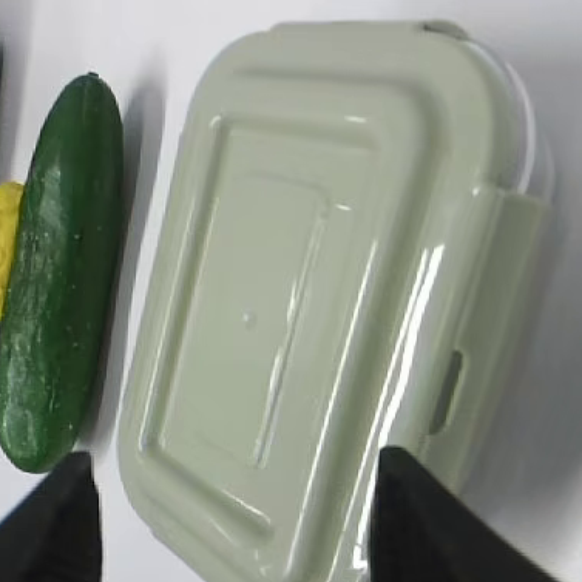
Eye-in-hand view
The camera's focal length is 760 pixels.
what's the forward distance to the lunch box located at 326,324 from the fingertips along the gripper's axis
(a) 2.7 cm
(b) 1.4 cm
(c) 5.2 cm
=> (c)
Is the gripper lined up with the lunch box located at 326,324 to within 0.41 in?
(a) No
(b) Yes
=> (a)
